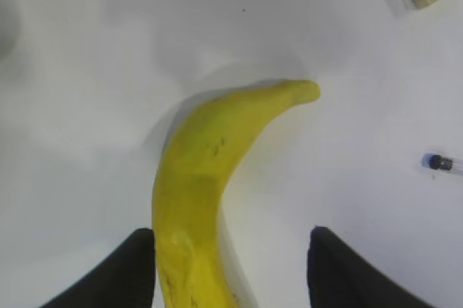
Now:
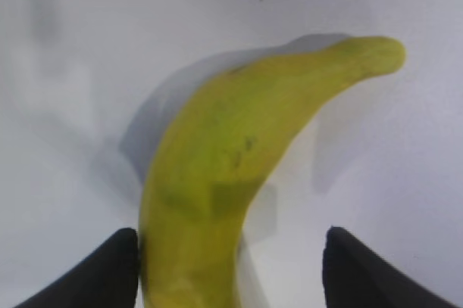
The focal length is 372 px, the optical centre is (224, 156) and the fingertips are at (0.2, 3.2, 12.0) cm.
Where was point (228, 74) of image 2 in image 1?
[211, 101]
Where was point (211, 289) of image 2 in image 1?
[200, 237]
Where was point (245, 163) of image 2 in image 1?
[221, 153]
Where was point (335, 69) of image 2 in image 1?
[276, 98]
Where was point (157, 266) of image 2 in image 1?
[164, 218]
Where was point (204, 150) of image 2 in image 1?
[196, 143]
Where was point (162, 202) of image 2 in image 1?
[168, 175]
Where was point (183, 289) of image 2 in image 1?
[181, 236]
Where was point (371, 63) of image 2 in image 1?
[298, 95]
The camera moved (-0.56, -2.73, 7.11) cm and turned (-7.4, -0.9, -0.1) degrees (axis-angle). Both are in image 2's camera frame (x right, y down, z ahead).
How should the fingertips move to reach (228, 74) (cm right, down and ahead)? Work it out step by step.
In image 1: (211, 101)
Lens distortion: small
Corrected for the turn = (211, 101) rotated by (7.4, 0.9, 0.1) degrees = (217, 51)
Disparity in y = 51 - 74 = -23 px
Pixels from centre = 51 - 156 = -105 px
Depth = (focal length × move down - pixels from centre × move ahead) / disparity = (372 × (-2.73) - (-105) × 7.11) / (-23) = (-1015.56 - (-746.55)) / (-23) = -269.01 / (-23) = 11.7 cm
Right of the camera = (x - centre x) × depth / focal length = (228 - 224) × 11.7 / 372 = 0.1 cm
Down from the camera = (y - centre y) × depth / focal length = (74 - 156) × 11.7 / 372 = -2.6 cm
From the fingertips = (right, down, depth) - fingertips = (0.1, -2.6, 11.7) - (0.2, 3.2, 12.0) = (-0.1, -5.8, -0.3) cm
Would the fingertips close on that exact spot? no
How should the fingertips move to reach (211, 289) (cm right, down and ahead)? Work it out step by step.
In image 1: (200, 237)
Lens distortion: small
Corrected for the turn = (200, 237) rotated by (7.4, 0.9, 0.1) degrees = (206, 188)
Disparity in y = 188 - 289 = -101 px
Pixels from centre = 188 - 156 = 32 px
Depth = (focal length × move down - pixels from centre × move ahead) / disparity = (372 × (-2.73) - 32 × 7.11) / (-101) = (-1015.56 - 227.52) / (-101) = -1243.08 / (-101) = 12.3 cm
Right of the camera = (x - centre x) × depth / focal length = (211 - 224) × 12.3 / 372 = -0.4 cm
Down from the camera = (y - centre y) × depth / focal length = (289 - 156) × 12.3 / 372 = 4.4 cm
From the fingertips = (right, down, depth) - fingertips = (-0.4, 4.4, 12.3) - (0.2, 3.2, 12.0) = (-0.6, 1.2, 0.3) cm
Would the fingertips close on that exact spot? maybe
